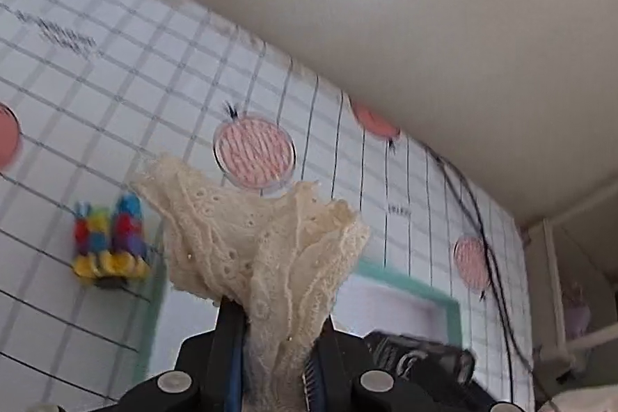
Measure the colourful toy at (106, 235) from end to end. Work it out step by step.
Real size ≈ 3.9 cm
Edges: (103, 207), (114, 287)
Size in pixels = √((114 − 103)² + (287 − 207)²) = 81 px
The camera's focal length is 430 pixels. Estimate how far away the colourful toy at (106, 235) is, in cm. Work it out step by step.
Distance = focal length × real size ÷ size in pixels = 430 × 3.9 ÷ 81 = 20.7 cm
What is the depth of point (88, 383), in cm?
18.3
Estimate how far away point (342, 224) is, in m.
0.12
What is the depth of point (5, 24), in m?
0.24
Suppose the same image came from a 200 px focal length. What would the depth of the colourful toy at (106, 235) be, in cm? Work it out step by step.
Distance = focal length × real size ÷ size in pixels = 200 × 3.9 ÷ 81 = 9.6 cm
